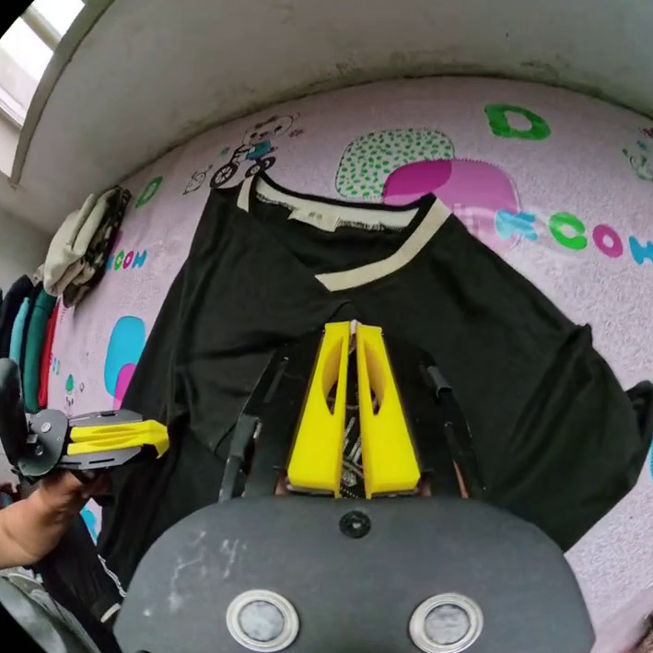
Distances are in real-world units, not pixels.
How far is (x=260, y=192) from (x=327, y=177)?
10.0 cm

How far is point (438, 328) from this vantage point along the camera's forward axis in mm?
207

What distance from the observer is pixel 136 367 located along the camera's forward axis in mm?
334

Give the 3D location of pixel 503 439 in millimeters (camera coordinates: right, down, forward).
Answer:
(137, 91, 163)

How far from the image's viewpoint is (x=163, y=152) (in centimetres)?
58.5

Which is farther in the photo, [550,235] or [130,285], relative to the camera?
[130,285]

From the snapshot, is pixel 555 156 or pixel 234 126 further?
pixel 234 126

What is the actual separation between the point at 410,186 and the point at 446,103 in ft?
0.676

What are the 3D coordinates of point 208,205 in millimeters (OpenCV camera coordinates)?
(-172, -170, 330)

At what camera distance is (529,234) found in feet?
0.658

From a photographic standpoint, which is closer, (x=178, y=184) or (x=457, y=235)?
(x=457, y=235)

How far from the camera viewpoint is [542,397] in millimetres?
159

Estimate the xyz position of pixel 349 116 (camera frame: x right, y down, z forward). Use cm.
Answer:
(3.0, -34.2, 34.0)

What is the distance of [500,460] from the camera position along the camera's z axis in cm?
15.9

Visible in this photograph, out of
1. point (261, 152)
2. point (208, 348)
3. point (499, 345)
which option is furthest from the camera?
point (261, 152)

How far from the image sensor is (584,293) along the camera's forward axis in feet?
0.556

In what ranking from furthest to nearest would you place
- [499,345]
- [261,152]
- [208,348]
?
[261,152], [208,348], [499,345]

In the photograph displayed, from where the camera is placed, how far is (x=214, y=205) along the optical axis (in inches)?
12.82

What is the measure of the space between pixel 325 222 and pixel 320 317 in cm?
11.0

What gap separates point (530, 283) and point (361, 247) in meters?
0.167

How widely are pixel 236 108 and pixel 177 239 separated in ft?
1.170

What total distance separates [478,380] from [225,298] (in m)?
0.277

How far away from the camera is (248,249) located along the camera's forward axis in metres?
0.303
